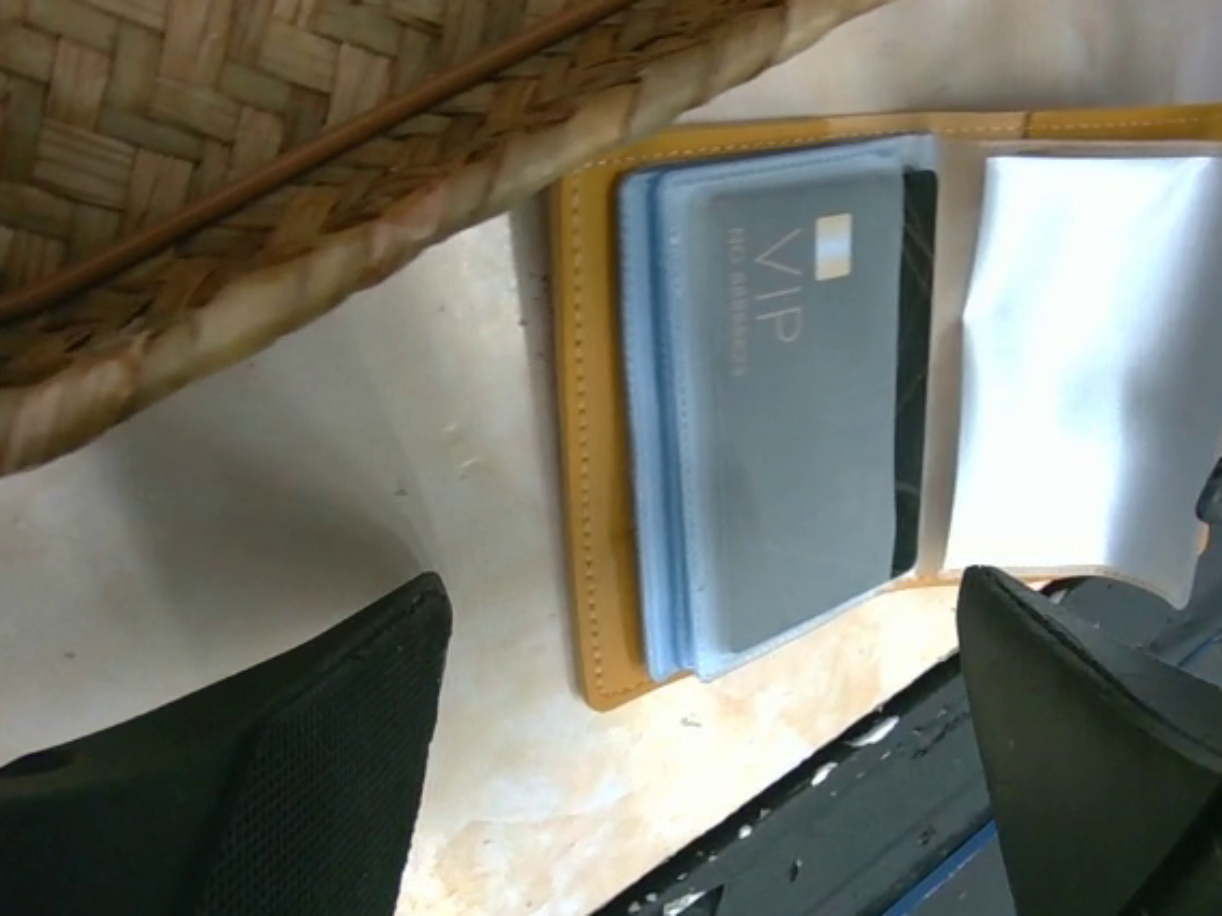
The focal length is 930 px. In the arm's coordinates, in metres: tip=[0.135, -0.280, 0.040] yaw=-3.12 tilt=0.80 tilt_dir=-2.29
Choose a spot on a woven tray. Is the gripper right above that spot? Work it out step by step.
Woven tray: at (132, 147)
Spot straight below the gripper: (646, 550)
Offset right in the image ≈ -0.068 m
Offset up in the image ≈ 0.067 m
Image right, in the arm's axes = (cos(yaw), sin(yaw)) = (cos(-3.12), sin(-3.12)) = (-1.000, -0.022)
Image up, in the arm's axes = (-sin(yaw), cos(yaw)) = (0.022, -1.000)
Move = offset right · image right + offset up · image up = -0.068 · (-1.000, -0.022) + 0.067 · (0.022, -1.000) = (0.069, -0.066) m
Target = tip + move = (0.135, -0.280) + (0.069, -0.066) = (0.204, -0.346) m
Length of the move = √(0.069² + (-0.066)²) = 0.095 m
Lined up (within 0.02 m)? 0.095 ≥ 0.02, so no
